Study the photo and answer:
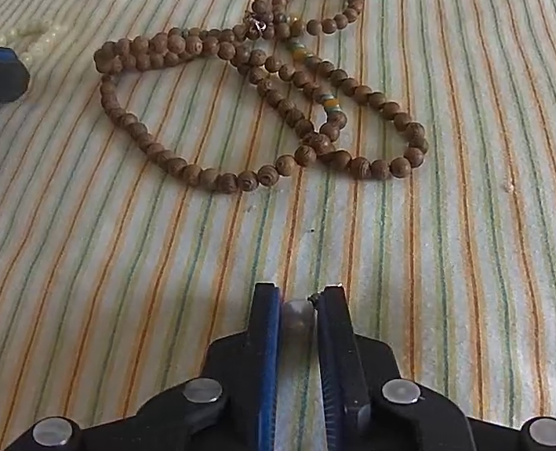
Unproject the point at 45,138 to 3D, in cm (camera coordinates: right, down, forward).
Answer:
(-9.4, -3.3, 17.5)

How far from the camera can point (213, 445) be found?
0.073 meters

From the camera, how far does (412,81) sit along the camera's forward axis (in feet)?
0.585

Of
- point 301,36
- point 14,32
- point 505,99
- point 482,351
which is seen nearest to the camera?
point 482,351

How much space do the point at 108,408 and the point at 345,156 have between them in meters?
0.105

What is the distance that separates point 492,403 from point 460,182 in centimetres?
7.4

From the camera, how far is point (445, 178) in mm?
153

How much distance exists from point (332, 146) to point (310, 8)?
0.089 metres

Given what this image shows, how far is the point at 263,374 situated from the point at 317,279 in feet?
0.175

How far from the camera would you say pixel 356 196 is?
5.96 inches

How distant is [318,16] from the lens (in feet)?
0.666

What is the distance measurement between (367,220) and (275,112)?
0.056 m

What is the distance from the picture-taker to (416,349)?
123 millimetres

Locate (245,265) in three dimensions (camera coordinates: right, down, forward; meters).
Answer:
(-0.009, 0.012, 0.141)

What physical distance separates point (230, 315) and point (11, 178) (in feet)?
0.340

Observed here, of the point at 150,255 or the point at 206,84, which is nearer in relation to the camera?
the point at 150,255

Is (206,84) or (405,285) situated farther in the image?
(206,84)

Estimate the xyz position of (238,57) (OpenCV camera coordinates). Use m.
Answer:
(-0.016, -0.066, 0.182)

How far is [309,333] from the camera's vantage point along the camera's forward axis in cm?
12.8

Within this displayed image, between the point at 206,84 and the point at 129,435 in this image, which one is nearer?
the point at 129,435

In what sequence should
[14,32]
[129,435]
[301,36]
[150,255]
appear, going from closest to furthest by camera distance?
[129,435] < [150,255] < [301,36] < [14,32]

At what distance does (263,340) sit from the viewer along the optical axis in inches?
3.82

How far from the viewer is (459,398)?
4.48 inches
